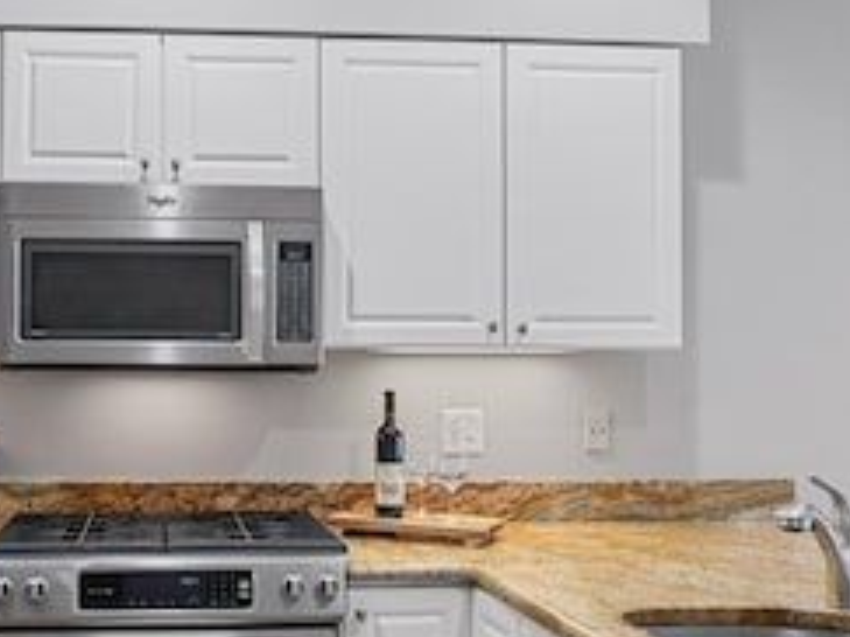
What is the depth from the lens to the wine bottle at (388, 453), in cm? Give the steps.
Edge pixels: (389, 389), (388, 518)
Actual size across the line of sight ~ 31.0 cm
Size in pixels = sqrt((389 - 388)**2 + (518 - 389)**2) = 129 px
Focal length ~ 1240 px
Distance from the camera = focal length * actual size / size in pixels = 1240 * 31.0 / 129 = 298.0 cm
